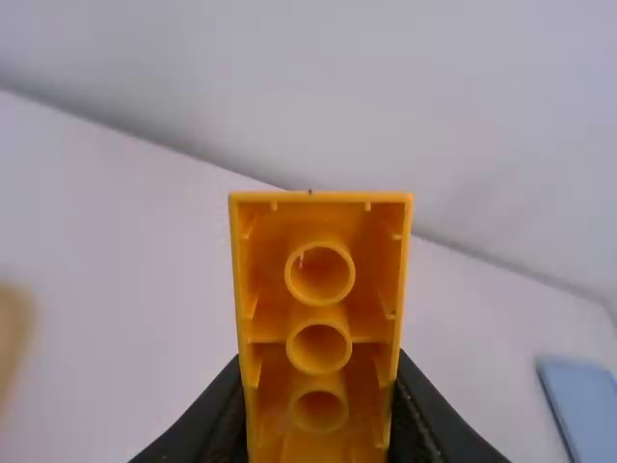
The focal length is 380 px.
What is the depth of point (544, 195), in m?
0.577
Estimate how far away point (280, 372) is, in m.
0.080
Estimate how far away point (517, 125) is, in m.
0.461
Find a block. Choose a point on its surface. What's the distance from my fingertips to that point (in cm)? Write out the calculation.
Where the fingertips would meet: at (318, 371), depth ≈ 9.5 cm
Block: at (319, 318), depth ≈ 7.1 cm
Ahead = object depth - fingertip depth = 7.1 - 9.5 = -2.4 cm
Right of the fingertips ≈ 0.0 cm
Down from the fingertips ≈ -1.9 cm
Total distance = √(ahead² + right² + down²) = √((-2.4)² + 0.0² + (-1.9)²) = 3.1 cm
